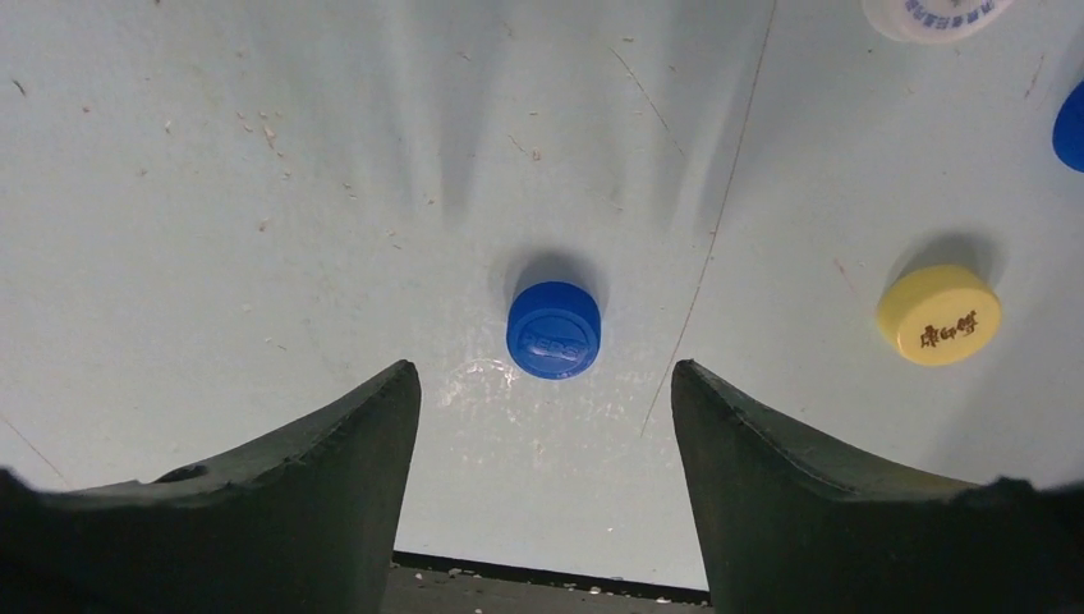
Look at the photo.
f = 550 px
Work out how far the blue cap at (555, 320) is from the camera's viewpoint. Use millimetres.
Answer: 165 millimetres
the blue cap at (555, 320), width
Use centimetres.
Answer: 2.8 centimetres
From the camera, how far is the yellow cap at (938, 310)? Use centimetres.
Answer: 15.8 centimetres
